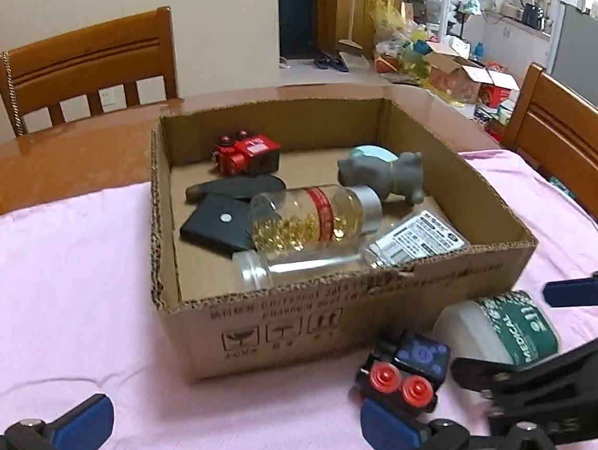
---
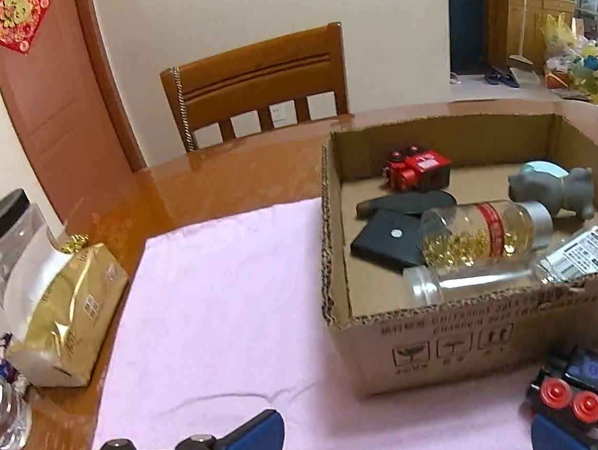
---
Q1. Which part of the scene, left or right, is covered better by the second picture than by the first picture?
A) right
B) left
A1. B)

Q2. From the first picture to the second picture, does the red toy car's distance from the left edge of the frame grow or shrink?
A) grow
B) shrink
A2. A)

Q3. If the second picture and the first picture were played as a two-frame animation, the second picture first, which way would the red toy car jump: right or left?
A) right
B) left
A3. B)

